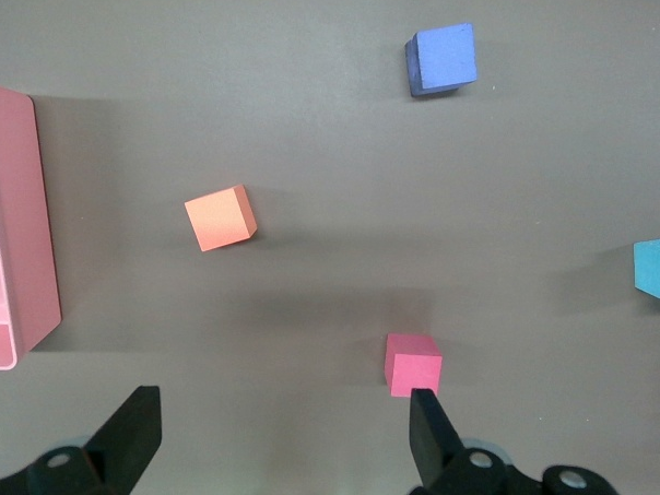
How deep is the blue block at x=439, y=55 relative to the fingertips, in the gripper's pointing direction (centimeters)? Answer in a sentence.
The approach-axis offset between the TCP and the blue block at x=439, y=55 is 29.8 centimeters.
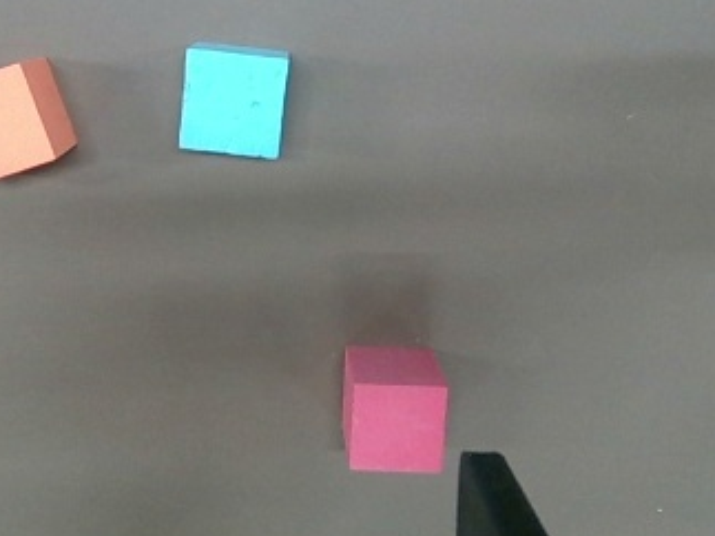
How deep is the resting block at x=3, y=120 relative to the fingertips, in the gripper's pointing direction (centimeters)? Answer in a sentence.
The approach-axis offset between the TCP and the resting block at x=3, y=120 is 33.6 centimeters.
